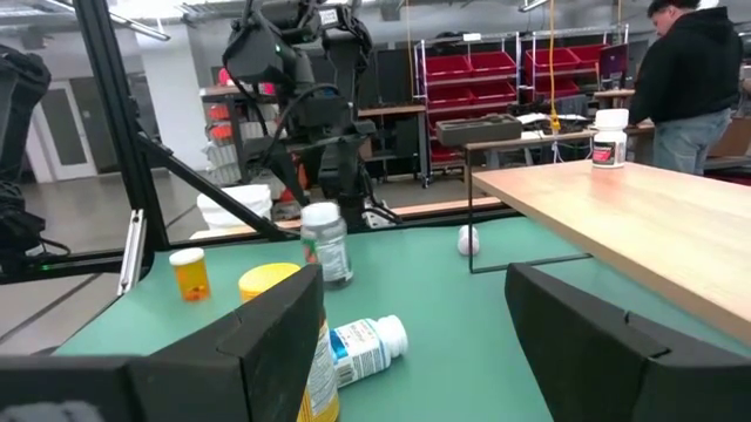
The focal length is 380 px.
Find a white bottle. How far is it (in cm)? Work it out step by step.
Pixel: (369, 341)
Endpoints: (356, 321), (377, 372)
Span in the image = √((377 - 356)² + (372 - 321)²) = 55 px
Real span ≈ 5.2 cm
Distance = focal length × real span / span in the image = 380 × 5.2 / 55 = 35.9 cm
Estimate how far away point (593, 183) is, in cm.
40.0
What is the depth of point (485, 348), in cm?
38.7
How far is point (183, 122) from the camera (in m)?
4.689
